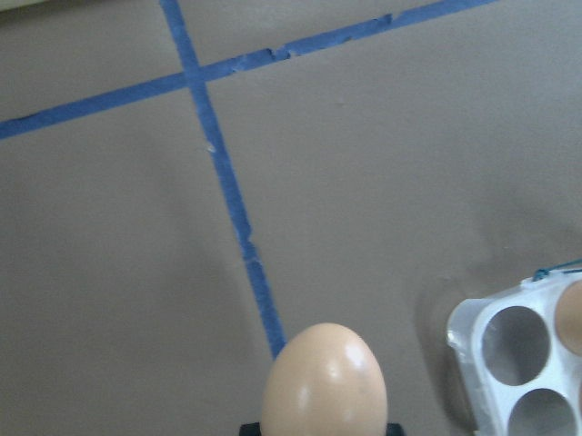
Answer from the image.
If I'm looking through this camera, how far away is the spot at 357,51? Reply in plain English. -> 10.8 inches.
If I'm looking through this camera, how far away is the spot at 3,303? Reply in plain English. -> 9.1 inches.
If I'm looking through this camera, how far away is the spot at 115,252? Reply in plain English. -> 9.5 inches.
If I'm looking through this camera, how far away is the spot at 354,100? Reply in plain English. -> 10.6 inches.
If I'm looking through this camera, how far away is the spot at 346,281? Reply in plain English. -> 10.1 inches.
